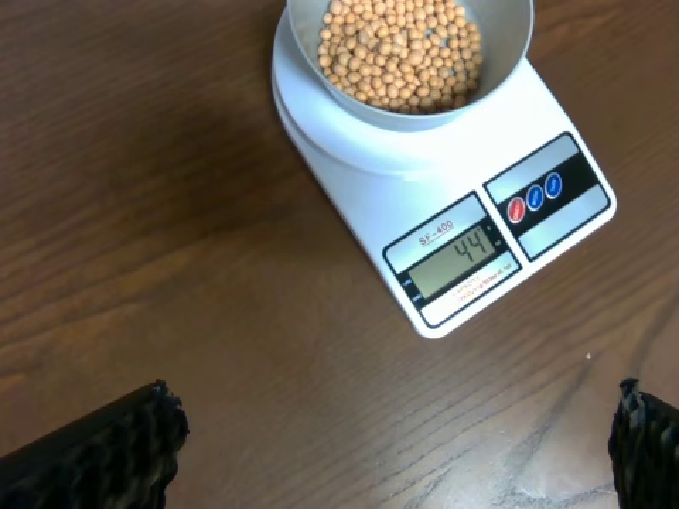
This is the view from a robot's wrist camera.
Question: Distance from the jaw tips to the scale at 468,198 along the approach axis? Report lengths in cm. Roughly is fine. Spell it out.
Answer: nineteen centimetres

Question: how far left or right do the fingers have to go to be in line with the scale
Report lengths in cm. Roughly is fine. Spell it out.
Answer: four centimetres to the right

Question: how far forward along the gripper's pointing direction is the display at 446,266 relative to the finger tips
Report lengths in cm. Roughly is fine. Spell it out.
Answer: seventeen centimetres

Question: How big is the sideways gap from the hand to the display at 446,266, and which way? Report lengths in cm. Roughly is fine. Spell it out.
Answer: three centimetres to the right

